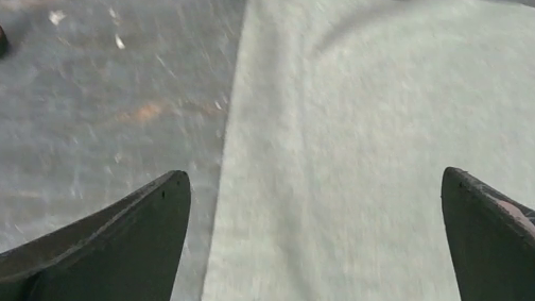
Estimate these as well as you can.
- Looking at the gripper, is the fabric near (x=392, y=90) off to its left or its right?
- Right.
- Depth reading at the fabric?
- Roughly 38.6 cm.
